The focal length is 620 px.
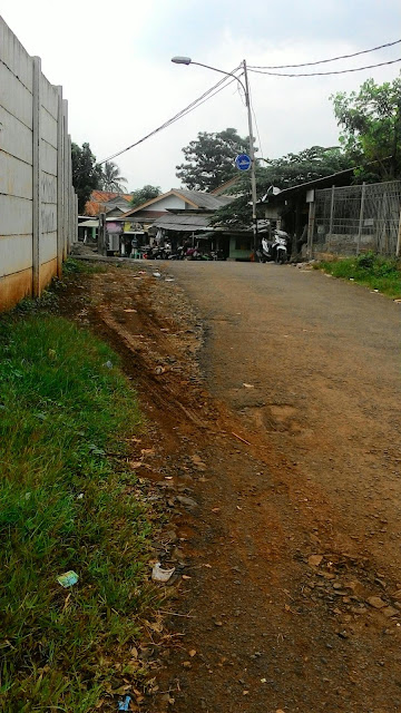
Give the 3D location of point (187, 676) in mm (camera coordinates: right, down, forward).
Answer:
(-42, 1042, 2031)

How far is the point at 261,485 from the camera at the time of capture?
3.33 meters

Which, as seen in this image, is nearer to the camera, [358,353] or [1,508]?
[1,508]

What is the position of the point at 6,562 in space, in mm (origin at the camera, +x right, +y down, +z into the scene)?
(-686, 725, 2203)

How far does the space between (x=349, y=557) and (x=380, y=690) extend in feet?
2.45

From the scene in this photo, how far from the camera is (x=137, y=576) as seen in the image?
2445 mm

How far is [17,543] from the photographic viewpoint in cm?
231

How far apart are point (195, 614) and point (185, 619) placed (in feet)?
0.16

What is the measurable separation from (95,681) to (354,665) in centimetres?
87

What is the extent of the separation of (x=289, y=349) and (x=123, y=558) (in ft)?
12.9

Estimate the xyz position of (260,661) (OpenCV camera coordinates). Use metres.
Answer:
(0.20, 1.03, 2.12)

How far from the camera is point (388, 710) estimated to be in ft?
6.37

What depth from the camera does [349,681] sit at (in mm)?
2047

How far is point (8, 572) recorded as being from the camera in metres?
2.16

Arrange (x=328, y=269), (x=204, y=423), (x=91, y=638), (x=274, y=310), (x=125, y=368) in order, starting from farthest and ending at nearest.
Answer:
(x=328, y=269) > (x=274, y=310) > (x=125, y=368) > (x=204, y=423) > (x=91, y=638)

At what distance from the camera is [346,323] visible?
25.2 feet

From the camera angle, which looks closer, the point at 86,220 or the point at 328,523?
the point at 328,523

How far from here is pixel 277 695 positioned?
1.97 meters

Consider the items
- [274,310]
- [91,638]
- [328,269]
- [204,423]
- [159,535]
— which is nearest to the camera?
[91,638]

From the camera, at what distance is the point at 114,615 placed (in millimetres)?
2188

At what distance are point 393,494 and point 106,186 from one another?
197 feet

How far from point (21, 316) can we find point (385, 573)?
408 centimetres
